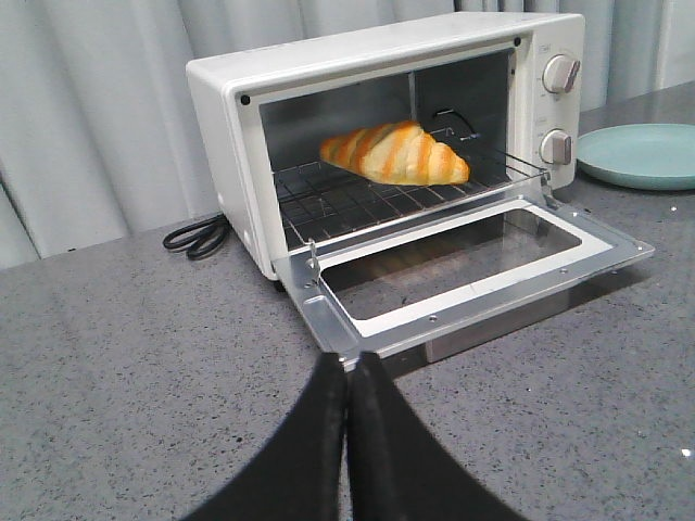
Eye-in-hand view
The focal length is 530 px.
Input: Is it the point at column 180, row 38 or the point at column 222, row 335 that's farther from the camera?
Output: The point at column 180, row 38.
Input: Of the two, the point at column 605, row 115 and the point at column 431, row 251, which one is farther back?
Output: The point at column 605, row 115.
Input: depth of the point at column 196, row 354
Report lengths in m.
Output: 0.452 m.
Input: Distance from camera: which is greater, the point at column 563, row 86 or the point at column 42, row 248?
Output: The point at column 42, row 248.
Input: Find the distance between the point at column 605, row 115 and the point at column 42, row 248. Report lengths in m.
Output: 0.855 m.
